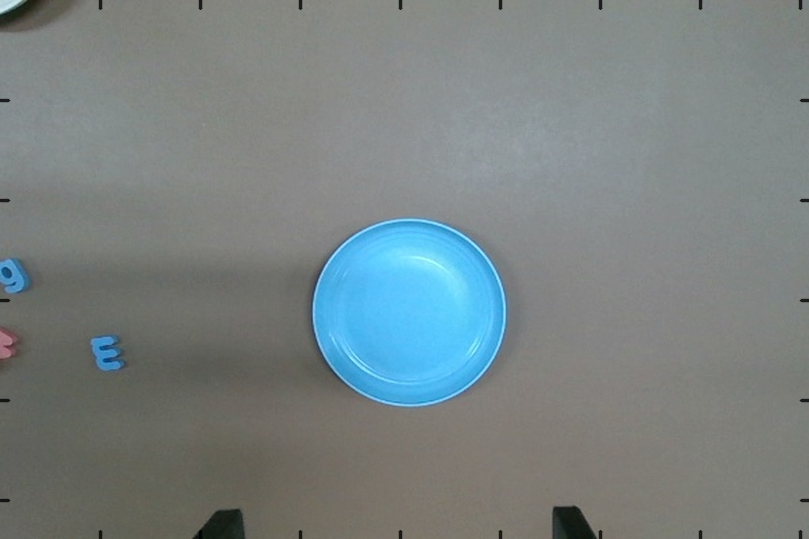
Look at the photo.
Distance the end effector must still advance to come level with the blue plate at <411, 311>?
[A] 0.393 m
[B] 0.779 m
[A] 0.393 m
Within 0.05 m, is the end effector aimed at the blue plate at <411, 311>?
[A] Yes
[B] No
[A] Yes
